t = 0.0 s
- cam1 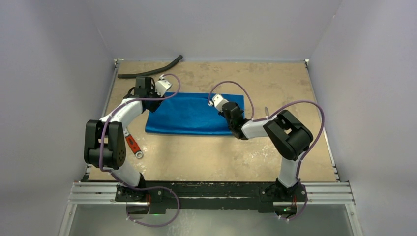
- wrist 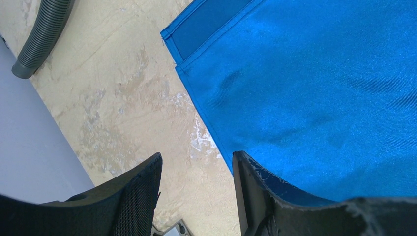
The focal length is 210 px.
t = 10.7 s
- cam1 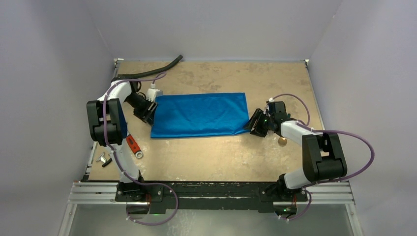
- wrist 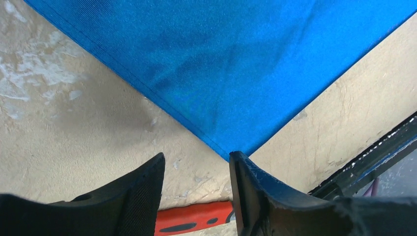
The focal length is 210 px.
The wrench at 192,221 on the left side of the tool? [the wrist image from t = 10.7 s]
Yep.
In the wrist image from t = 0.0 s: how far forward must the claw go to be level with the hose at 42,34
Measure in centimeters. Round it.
About 17 cm along the axis.
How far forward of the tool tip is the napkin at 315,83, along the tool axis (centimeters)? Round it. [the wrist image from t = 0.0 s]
About 6 cm.
